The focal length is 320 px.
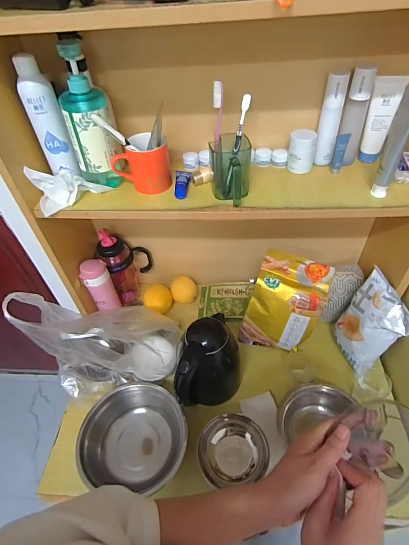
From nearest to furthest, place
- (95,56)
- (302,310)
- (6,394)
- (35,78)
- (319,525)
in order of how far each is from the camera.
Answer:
(319,525)
(35,78)
(95,56)
(302,310)
(6,394)

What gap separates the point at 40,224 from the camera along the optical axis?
66.7 cm

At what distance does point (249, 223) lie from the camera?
3.038 ft

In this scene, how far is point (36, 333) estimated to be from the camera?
0.618 meters

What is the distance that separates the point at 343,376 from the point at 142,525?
63.9 cm

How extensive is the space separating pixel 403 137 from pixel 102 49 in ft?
1.849

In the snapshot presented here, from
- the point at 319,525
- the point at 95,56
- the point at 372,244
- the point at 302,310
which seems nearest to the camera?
the point at 319,525

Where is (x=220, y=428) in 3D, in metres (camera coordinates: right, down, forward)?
(0.033, 0.325, 0.662)

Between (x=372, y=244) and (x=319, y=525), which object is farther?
(x=372, y=244)

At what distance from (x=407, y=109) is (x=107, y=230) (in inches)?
28.65

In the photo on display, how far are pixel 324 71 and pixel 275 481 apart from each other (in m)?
0.670

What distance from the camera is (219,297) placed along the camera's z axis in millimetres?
997

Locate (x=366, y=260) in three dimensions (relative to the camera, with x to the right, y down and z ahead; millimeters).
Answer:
(447, -33, 873)

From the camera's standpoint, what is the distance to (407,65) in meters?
0.574

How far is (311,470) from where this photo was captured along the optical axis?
0.345 metres

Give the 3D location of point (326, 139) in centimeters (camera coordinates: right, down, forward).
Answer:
(25.0, -27.3, 65.0)

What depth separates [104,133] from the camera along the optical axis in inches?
22.88

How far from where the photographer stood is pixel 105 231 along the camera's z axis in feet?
2.800

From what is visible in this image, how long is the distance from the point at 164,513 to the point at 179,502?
20 mm

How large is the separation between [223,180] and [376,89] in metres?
0.327

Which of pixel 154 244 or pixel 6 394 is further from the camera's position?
pixel 6 394

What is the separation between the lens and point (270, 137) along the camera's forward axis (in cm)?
69.4

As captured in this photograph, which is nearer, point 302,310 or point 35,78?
point 35,78
